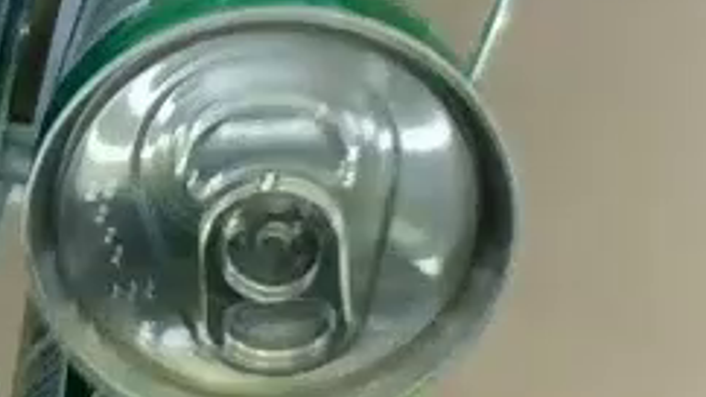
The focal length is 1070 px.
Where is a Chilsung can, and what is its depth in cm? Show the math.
Position in the image: (272, 211)
Edges: (36, 283), (435, 41)
Size in the image = √((435 − 36)² + (283 − 41)²) = 467 px
Real size ≈ 4.2 cm
Depth = focal length × real size / size in the image = 1070 × 4.2 / 467 = 9.6 cm
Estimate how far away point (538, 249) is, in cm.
27.5
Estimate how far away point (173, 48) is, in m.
0.090
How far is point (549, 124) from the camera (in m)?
0.260
